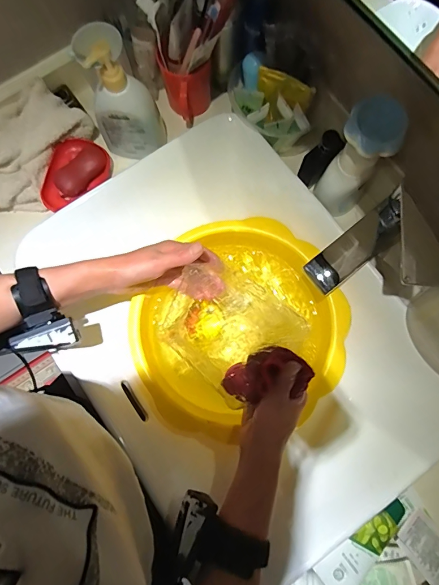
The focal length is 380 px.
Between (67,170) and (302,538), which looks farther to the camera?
(67,170)

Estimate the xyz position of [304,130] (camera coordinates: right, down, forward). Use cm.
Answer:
(12.5, -23.8, 55.4)

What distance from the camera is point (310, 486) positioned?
483 millimetres

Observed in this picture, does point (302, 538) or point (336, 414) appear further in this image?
point (336, 414)

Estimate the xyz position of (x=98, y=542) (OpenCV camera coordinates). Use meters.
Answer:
(-0.084, 0.175, 0.264)

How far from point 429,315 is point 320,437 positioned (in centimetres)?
21.8

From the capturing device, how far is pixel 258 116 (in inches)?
22.09

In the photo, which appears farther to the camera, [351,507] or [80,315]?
[80,315]

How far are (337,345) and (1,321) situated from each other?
0.399 meters

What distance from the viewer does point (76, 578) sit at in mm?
238

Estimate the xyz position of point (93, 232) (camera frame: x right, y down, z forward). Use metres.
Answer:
(-0.192, -0.092, 0.574)

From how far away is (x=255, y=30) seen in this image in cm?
54.5

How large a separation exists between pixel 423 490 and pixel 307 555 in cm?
20.1

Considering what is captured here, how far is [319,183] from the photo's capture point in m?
0.557

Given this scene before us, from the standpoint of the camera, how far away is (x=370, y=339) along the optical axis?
557mm

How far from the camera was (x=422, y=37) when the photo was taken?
603mm

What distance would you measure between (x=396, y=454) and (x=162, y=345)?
1.109 feet

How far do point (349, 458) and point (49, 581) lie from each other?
1.240 feet

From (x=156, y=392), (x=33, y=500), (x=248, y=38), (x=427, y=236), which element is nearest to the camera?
(x=33, y=500)

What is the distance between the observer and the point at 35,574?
0.224 m

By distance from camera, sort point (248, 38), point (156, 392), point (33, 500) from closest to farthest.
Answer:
point (33, 500), point (156, 392), point (248, 38)

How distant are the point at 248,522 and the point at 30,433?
0.809ft

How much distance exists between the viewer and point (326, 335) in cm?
50.1
